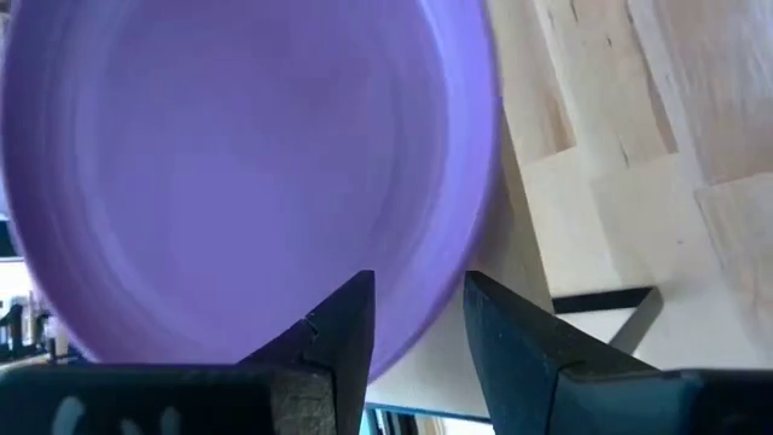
The side offset from the fingertips to the purple plate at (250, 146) works out to 6.5 cm left.
Projected onto the approach axis, the distance from the fingertips to the purple plate comes to 5.8 cm.
For pointing at the purple plate, the required shift in the wrist image is up.
